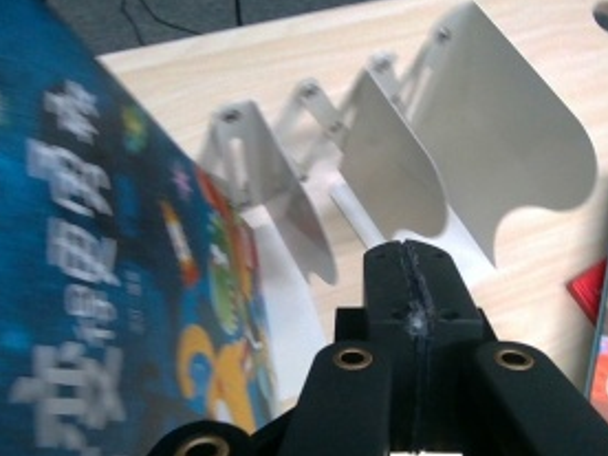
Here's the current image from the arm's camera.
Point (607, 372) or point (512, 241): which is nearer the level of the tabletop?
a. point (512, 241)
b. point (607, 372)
a.
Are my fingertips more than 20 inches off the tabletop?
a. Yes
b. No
b.
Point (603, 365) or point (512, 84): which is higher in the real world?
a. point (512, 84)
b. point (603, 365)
a.
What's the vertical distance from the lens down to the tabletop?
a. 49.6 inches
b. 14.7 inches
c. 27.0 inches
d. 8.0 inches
b.
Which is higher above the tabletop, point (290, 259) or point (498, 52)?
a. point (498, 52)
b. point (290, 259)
a.
